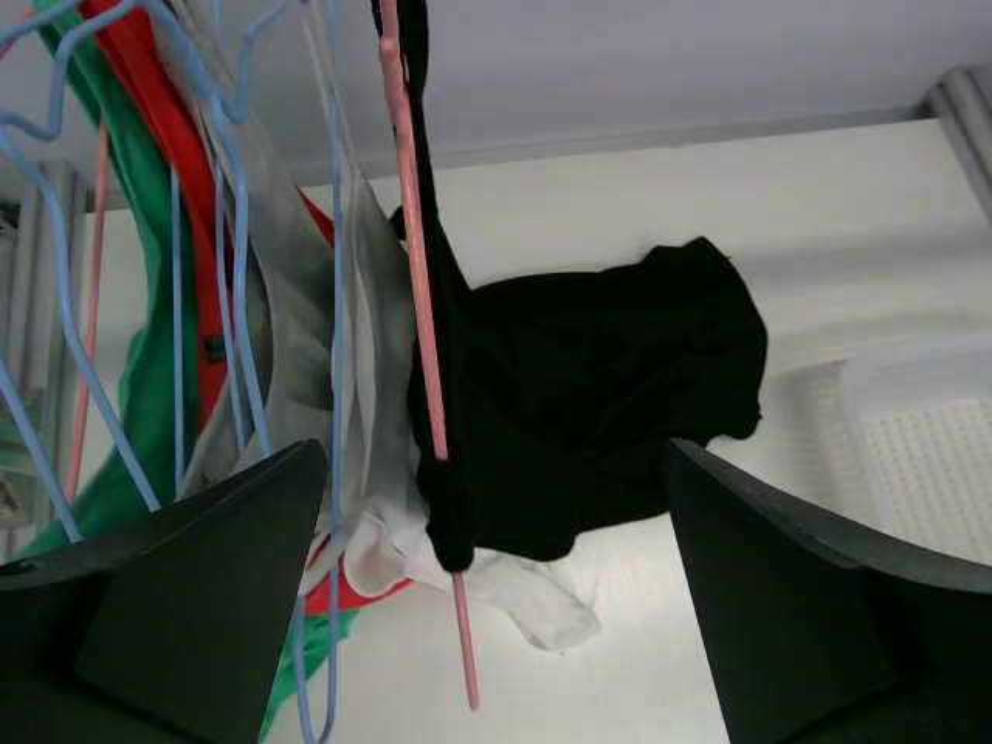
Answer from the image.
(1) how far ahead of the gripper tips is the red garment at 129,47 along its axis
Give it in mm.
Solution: about 208 mm
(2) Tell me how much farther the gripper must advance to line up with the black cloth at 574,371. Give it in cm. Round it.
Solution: about 29 cm
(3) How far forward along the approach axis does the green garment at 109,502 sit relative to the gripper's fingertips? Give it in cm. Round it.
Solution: about 6 cm
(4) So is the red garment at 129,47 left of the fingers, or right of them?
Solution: left
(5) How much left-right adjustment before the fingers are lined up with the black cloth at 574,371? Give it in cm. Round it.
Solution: right: 7 cm
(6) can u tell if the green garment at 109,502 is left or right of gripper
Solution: left
